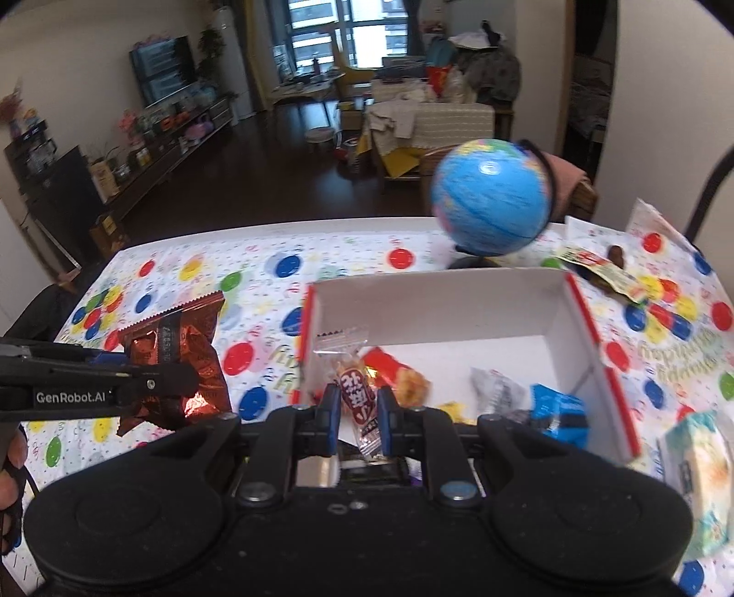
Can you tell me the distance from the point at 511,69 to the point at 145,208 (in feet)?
9.824

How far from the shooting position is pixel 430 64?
2760mm

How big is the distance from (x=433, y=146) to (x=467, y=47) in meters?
0.678

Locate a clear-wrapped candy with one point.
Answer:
(356, 395)

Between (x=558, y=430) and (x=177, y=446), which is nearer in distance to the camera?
(x=177, y=446)

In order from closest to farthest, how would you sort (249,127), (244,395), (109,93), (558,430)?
(558,430) → (244,395) → (109,93) → (249,127)

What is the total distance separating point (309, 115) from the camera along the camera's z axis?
11.583 ft

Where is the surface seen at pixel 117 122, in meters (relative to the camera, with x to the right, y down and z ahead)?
(-2.250, -1.770, 2.201)

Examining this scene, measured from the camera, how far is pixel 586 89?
8.194 ft

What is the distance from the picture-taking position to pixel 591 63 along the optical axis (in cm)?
283.6

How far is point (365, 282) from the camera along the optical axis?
0.347 meters

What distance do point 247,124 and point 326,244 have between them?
4171 mm

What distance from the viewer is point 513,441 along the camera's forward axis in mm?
76

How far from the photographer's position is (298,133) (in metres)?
3.162

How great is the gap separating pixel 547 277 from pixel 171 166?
343.4 cm

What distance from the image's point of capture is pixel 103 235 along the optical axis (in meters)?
1.873

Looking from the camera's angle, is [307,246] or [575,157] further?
[575,157]

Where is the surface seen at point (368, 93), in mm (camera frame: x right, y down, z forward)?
(108, -2678, 3571)
